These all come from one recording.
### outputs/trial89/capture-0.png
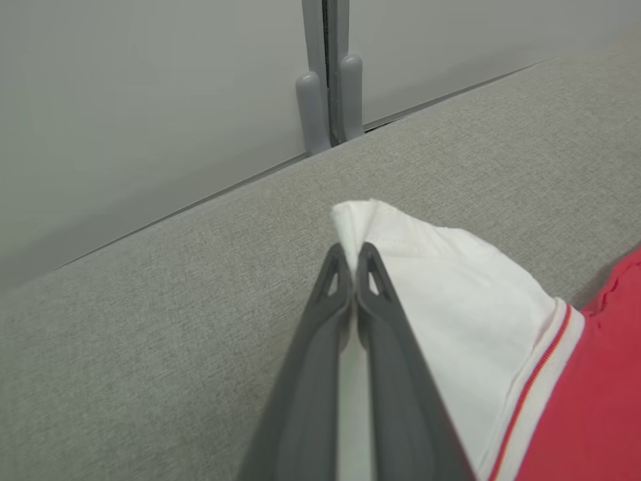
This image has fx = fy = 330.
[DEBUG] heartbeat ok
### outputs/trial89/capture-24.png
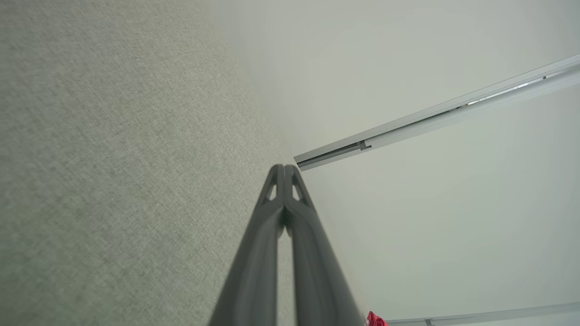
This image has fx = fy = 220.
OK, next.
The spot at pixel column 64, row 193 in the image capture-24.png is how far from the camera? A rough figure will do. 12cm
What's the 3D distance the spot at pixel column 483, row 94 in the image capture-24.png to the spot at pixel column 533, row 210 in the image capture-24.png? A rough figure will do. 48cm
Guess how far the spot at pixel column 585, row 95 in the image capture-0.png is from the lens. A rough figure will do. 25cm
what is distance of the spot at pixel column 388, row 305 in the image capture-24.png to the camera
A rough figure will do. 111cm
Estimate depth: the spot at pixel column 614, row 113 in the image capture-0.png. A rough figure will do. 23cm
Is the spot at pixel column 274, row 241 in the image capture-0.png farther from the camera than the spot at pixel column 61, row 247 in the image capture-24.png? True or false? true
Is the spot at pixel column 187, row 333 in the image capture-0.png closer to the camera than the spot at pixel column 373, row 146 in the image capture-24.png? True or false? true
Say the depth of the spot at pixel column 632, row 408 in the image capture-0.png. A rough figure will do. 15cm
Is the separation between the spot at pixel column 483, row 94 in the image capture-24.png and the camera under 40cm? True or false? false
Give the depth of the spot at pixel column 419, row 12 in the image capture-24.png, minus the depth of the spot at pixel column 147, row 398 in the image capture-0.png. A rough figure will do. 34cm
